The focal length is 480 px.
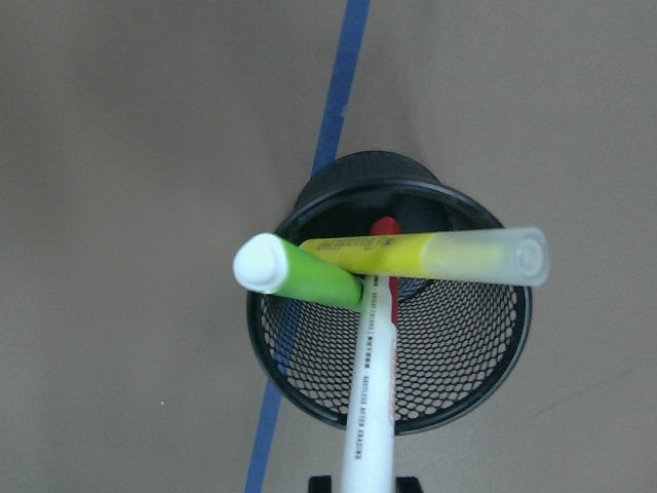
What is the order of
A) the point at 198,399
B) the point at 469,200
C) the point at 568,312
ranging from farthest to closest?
the point at 198,399, the point at 568,312, the point at 469,200

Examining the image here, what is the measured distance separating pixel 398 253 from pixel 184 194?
0.418 ft

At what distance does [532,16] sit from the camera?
0.208m

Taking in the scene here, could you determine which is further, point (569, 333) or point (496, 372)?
point (569, 333)

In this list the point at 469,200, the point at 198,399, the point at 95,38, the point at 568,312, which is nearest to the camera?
the point at 469,200

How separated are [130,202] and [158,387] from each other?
10.9 centimetres

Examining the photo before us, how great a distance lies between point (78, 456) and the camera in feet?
0.962

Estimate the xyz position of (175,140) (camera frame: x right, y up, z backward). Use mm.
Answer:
(-74, 52, -231)

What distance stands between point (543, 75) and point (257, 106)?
0.132 metres

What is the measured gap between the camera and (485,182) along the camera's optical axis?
0.232 metres

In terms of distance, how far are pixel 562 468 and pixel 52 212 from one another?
0.321m

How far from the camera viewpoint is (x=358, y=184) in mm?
141

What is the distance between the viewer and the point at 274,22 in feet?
0.699

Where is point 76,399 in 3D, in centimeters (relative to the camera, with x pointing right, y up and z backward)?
(-14.8, -8.9, -28.0)

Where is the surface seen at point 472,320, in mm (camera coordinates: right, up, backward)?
(56, -28, -186)

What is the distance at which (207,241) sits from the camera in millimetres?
247

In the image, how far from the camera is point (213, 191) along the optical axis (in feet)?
0.781

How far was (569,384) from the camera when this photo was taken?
26.5 centimetres

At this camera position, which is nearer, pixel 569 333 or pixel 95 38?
pixel 95 38

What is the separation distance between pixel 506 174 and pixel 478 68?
0.051 metres

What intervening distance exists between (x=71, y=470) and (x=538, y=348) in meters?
0.291

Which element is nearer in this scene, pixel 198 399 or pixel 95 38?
pixel 95 38

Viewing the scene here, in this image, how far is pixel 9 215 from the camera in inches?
9.70
